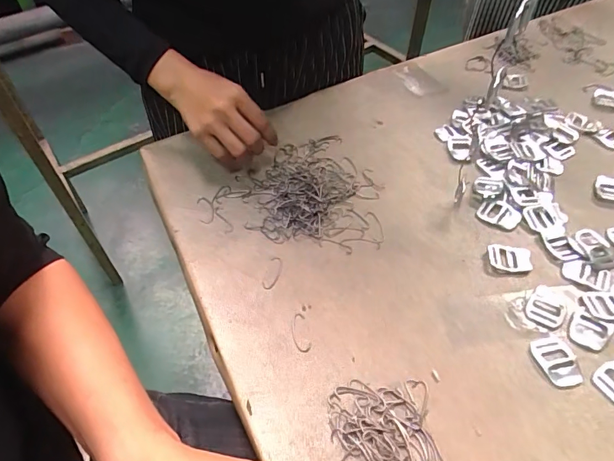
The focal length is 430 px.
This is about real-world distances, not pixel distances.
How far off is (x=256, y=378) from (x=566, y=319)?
271 millimetres

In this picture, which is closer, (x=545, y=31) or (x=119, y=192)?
(x=545, y=31)

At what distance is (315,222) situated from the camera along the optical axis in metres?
0.46

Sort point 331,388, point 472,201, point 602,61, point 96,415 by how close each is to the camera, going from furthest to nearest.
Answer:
point 602,61 → point 472,201 → point 331,388 → point 96,415

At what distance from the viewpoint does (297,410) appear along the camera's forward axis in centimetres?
33.6

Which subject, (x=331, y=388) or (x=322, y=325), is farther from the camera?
(x=322, y=325)

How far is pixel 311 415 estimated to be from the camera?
33.4 cm

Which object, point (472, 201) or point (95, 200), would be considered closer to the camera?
point (472, 201)

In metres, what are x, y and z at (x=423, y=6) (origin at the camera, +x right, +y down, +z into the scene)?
(0.465, -0.901, 1.787)

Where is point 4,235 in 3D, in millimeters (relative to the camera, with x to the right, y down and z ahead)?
(-193, 3, 257)

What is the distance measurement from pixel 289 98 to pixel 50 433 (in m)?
0.47

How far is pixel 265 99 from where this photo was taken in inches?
22.48

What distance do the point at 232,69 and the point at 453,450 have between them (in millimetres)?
454

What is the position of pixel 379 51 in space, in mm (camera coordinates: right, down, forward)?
(300, -758, 1862)

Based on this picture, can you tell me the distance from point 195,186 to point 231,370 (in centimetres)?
22.6

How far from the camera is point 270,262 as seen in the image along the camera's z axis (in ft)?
1.41

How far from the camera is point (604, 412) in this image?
0.35m

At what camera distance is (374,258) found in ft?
1.42

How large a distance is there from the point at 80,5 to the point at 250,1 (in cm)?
19.2

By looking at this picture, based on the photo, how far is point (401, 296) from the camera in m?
0.40

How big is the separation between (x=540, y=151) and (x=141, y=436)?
20.18 inches

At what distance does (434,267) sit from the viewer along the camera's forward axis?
0.43 metres

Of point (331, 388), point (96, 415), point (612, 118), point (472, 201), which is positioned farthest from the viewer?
point (612, 118)
